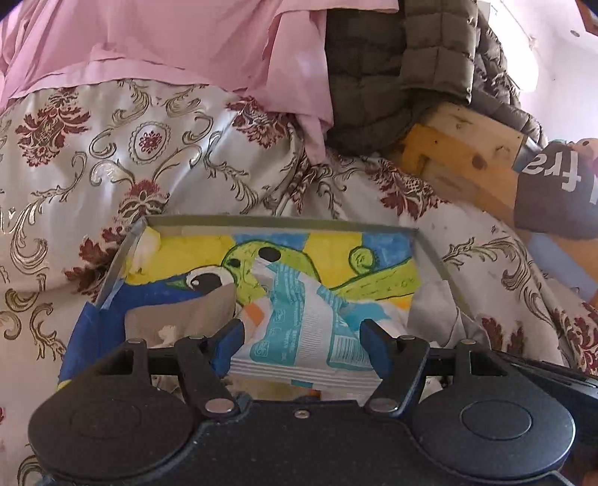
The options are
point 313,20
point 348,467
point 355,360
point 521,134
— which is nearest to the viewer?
point 348,467

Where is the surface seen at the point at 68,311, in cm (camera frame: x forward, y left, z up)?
(20.7, 23.9, -5.4)

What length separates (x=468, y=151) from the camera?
15.72 inches

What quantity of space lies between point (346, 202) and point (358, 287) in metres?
0.190

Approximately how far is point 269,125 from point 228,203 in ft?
0.592

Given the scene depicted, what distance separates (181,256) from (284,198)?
179 mm

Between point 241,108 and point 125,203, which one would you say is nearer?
point 125,203

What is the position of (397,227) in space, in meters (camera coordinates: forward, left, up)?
(0.345, -0.122, 0.040)

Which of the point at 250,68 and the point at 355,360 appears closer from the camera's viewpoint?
the point at 355,360

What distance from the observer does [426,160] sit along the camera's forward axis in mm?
490

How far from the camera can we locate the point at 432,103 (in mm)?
456

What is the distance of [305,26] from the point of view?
0.410m

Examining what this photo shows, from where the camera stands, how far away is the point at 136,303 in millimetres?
233

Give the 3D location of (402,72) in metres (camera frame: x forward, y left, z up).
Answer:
(0.403, -0.182, 0.338)

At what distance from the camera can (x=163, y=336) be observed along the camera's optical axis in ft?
0.669

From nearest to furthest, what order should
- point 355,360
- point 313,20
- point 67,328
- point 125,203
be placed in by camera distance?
point 355,360 → point 67,328 → point 125,203 → point 313,20

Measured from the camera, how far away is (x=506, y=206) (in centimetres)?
34.0

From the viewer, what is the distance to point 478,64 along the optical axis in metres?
0.435

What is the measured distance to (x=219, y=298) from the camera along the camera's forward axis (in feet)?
0.777

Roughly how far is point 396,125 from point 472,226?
0.924ft

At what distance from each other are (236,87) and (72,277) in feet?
1.973

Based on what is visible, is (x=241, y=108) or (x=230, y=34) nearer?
(x=241, y=108)

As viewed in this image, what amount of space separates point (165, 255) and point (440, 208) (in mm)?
359
